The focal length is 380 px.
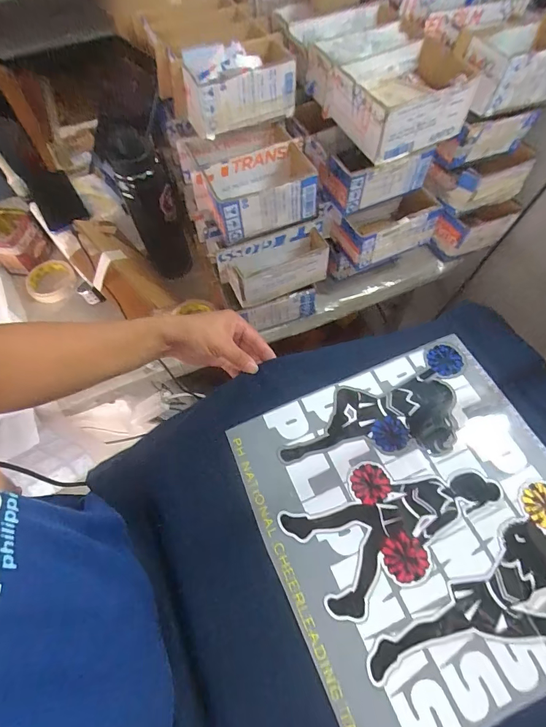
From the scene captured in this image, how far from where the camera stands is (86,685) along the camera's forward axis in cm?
22.9

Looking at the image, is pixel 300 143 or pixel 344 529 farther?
pixel 300 143

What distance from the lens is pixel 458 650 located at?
0.360 meters

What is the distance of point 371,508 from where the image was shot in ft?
1.389

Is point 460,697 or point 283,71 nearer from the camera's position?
point 460,697

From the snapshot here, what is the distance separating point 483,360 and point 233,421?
13.58 inches

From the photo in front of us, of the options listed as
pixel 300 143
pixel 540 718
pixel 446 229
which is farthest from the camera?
pixel 446 229

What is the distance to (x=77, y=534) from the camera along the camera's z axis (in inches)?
11.05

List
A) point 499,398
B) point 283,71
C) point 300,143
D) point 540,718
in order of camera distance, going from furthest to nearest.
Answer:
point 300,143, point 283,71, point 499,398, point 540,718

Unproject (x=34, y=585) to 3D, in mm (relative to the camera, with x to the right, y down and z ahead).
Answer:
(-138, 128, 218)

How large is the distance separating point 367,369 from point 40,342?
15.18 inches

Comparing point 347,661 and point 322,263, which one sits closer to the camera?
point 347,661

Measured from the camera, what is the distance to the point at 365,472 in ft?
1.453

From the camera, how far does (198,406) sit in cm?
48.9

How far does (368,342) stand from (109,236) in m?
0.495

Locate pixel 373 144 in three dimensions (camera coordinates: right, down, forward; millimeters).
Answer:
(142, -308, 534)

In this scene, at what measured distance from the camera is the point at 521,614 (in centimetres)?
37.0

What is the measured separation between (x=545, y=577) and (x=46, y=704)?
17.31 inches

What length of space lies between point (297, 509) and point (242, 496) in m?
0.065

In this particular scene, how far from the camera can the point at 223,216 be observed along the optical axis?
539 mm

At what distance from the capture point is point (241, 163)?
1.932 feet

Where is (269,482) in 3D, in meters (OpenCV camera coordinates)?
(-0.005, 0.139, 0.441)

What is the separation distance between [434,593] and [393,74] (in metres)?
0.704
